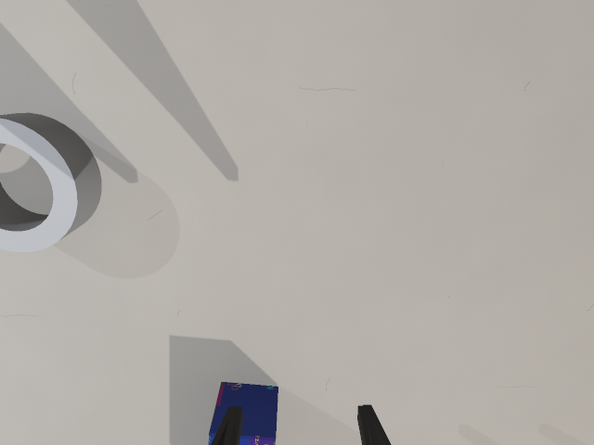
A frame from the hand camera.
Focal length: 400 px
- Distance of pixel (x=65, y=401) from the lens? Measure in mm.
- Roughly 194 mm from the viewpoint.
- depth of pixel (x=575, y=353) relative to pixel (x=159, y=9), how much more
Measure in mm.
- Roughly 50 mm.
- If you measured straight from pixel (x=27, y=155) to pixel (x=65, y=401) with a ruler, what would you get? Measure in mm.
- Close to 122 mm.
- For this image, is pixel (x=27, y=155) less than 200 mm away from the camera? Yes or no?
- Yes
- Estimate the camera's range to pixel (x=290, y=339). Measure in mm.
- I'd estimate 183 mm.
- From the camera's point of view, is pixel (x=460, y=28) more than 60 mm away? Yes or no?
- Yes
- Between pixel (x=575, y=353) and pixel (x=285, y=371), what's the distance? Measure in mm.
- Estimated: 138 mm.
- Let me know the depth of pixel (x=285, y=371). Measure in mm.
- I'd say 189 mm.
